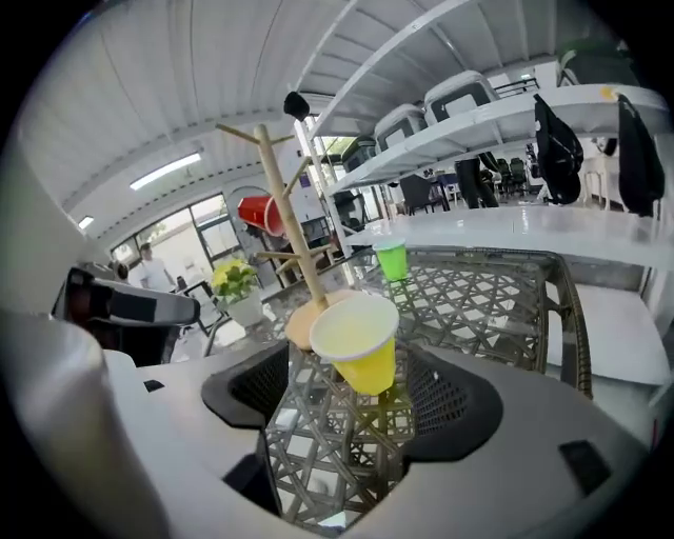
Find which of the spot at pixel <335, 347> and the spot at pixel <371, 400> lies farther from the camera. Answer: The spot at pixel <371, 400>.
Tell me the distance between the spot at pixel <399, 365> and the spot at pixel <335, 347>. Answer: Around 4.0 inches.
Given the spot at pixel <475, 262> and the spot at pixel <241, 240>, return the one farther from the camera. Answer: The spot at pixel <241, 240>.
